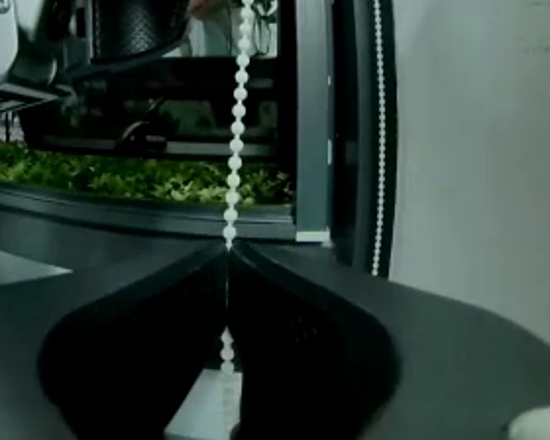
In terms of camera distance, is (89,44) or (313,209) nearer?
(89,44)

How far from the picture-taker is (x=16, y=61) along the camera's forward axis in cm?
5.9

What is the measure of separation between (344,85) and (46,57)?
24.5 centimetres

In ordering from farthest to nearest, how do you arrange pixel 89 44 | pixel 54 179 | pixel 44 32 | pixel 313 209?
pixel 54 179, pixel 313 209, pixel 89 44, pixel 44 32

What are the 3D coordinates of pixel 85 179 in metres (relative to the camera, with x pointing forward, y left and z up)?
(0.739, 0.524, 0.081)

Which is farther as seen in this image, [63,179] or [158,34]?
[63,179]

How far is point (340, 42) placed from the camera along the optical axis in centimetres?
24.5

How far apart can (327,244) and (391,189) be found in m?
0.091

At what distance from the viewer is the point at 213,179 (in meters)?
0.719

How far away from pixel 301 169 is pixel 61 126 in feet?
2.112

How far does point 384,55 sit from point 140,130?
0.553 metres

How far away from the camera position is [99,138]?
0.602m

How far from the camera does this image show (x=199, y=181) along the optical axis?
716 millimetres

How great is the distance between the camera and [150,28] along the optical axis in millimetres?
99

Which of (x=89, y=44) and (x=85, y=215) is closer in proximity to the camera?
(x=89, y=44)

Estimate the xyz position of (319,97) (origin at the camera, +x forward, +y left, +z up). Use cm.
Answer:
(25.8, -4.3, 11.0)

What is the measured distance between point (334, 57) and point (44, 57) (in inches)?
9.65

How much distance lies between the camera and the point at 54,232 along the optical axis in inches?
12.19

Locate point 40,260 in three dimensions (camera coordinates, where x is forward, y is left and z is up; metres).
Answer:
(0.323, 0.284, -0.072)

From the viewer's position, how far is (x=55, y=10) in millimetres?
64

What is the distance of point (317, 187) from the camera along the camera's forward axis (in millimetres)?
284

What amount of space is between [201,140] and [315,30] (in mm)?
437

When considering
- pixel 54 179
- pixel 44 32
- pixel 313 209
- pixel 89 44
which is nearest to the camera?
pixel 44 32
